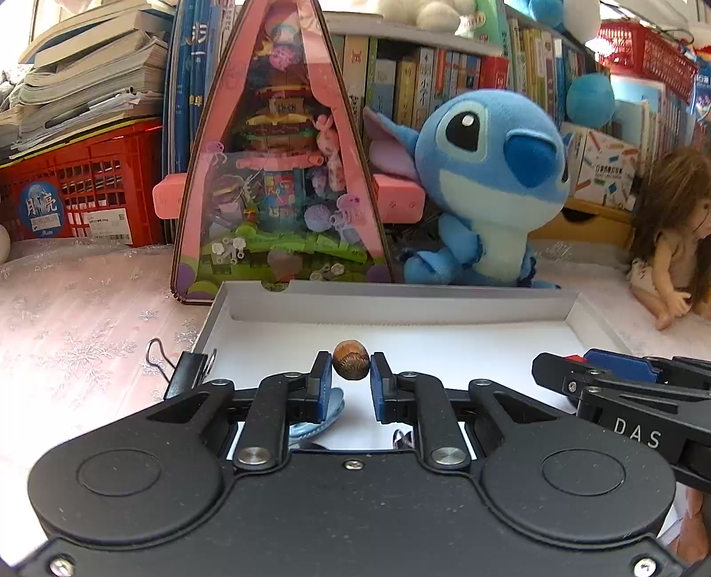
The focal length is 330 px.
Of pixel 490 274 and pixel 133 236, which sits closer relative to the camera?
pixel 490 274

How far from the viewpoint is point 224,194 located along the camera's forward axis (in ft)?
0.747

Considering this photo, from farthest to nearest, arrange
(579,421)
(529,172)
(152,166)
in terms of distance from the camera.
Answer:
(152,166), (529,172), (579,421)

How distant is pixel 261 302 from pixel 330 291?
49 mm

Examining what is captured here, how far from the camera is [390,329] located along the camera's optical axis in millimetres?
241

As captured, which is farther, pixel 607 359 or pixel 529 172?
pixel 529 172

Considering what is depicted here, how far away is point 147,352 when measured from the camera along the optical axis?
0.196 m

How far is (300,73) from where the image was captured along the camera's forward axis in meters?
0.182

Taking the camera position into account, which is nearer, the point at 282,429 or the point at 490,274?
the point at 282,429

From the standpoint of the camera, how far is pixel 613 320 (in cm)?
27.8

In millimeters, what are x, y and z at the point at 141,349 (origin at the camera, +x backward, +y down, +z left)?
(-197, 49, 150)

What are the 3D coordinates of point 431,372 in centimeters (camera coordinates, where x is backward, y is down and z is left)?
(-21.0, 6.1, -5.1)

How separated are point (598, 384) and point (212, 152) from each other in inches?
10.24

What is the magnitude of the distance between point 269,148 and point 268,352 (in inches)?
5.60

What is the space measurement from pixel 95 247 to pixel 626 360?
1.585 feet

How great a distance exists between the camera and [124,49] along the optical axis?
0.650 ft

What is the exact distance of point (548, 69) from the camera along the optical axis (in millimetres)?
320

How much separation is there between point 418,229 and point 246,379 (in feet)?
0.609

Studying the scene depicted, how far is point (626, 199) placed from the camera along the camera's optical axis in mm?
356

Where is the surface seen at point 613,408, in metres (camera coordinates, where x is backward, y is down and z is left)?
(-0.093, 0.050, -0.102)

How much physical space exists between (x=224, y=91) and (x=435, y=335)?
0.738 ft

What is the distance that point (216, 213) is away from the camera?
9.16 inches

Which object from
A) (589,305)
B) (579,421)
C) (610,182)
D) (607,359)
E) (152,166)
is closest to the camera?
(579,421)
